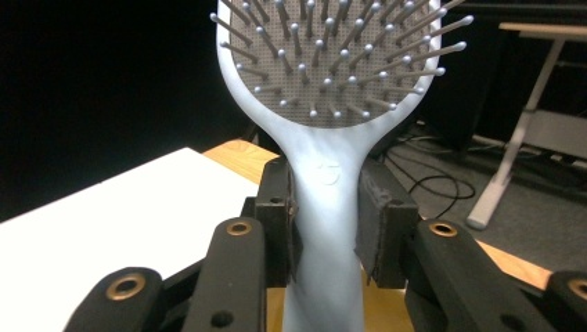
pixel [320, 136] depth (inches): 3.3
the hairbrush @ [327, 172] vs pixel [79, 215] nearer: hairbrush @ [327, 172]
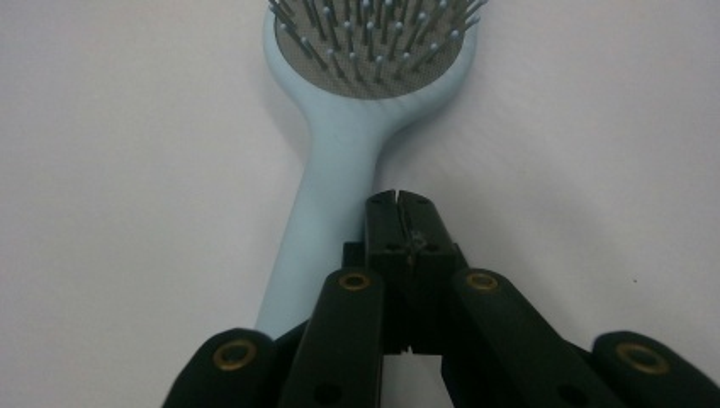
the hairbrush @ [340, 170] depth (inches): 3.6
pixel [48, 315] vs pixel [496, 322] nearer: pixel [496, 322]
